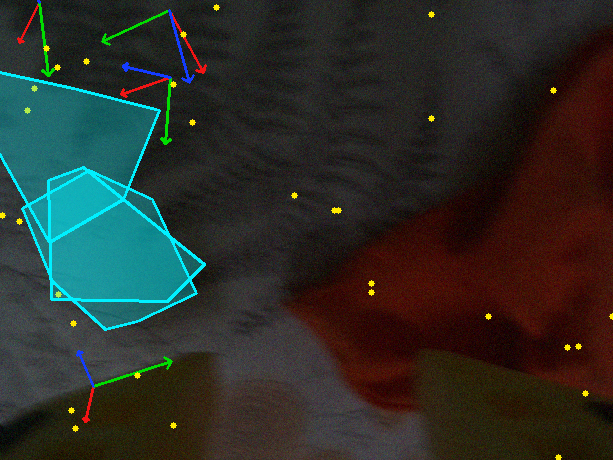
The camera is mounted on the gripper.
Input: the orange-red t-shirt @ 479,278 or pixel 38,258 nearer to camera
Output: pixel 38,258
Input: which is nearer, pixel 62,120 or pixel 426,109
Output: pixel 62,120
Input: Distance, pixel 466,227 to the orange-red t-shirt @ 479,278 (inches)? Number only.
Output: 0.7
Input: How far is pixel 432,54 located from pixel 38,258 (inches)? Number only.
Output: 4.7
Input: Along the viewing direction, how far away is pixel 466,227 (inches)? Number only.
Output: 4.9
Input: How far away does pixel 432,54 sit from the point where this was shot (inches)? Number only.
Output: 4.3
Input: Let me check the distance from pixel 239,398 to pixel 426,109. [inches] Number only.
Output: 4.2
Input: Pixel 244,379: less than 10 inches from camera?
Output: Yes.
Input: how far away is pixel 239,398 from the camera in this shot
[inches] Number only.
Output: 4.7
